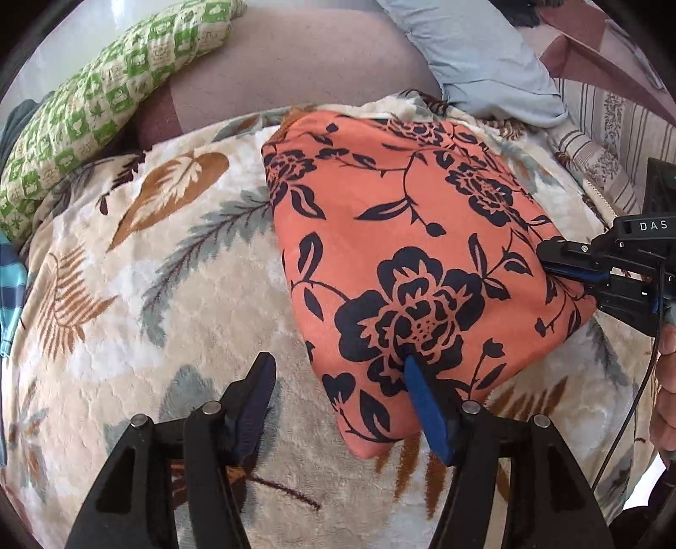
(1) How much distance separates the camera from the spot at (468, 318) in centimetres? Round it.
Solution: It's 12 cm away.
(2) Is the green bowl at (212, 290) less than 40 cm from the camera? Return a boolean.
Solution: The camera can't see the green bowl from here.
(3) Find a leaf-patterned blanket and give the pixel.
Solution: (148, 296)
